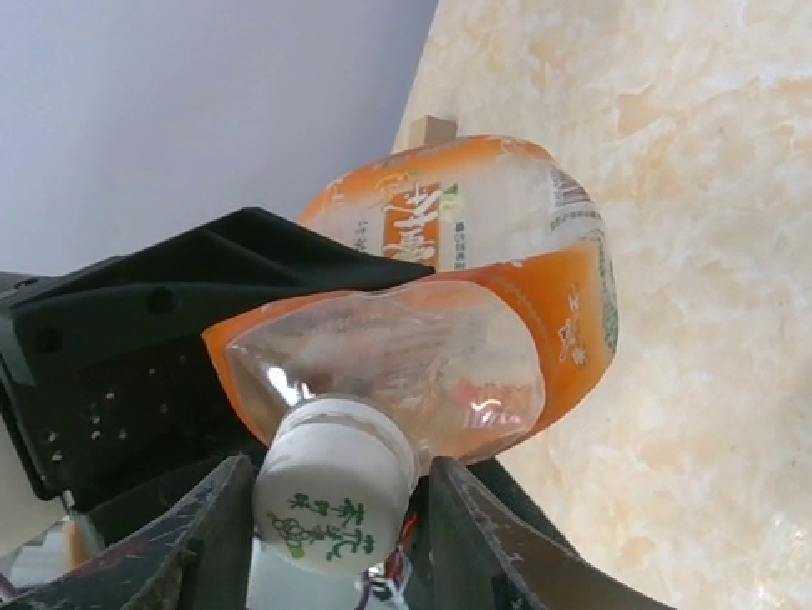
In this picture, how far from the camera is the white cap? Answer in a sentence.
I'd estimate 13.4 centimeters.
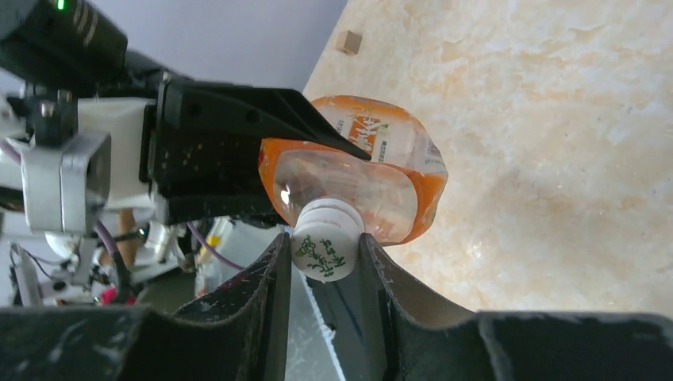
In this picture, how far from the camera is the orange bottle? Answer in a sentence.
I'd estimate 17.7 centimeters.
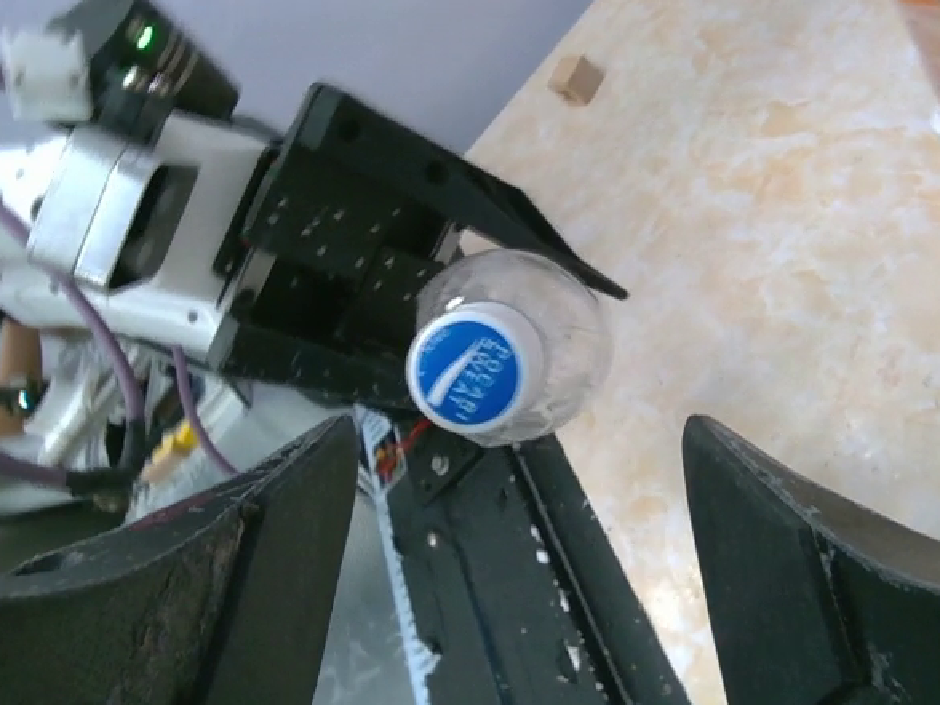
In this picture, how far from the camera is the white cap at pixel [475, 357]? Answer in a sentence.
I'd estimate 15.8 centimeters.
